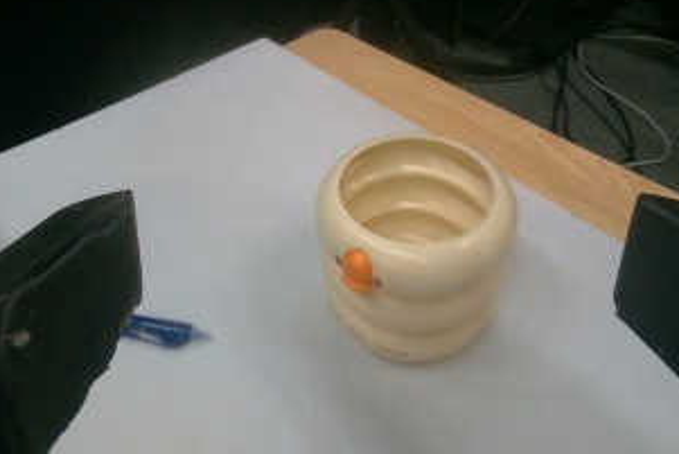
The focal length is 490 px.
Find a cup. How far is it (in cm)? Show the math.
Position in the image: (416, 195)
Edge pixels: (417, 134), (417, 360)
Span in the image = 360 - 134 = 226 px
Physical span ≈ 12.5 cm
Distance from the camera = focal length * physical span / span in the image = 490 * 12.5 / 226 = 27.1 cm
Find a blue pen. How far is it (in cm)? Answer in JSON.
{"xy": [163, 333], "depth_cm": 30.2}
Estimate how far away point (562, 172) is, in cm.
41.6
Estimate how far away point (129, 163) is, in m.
0.43
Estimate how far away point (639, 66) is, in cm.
160.8
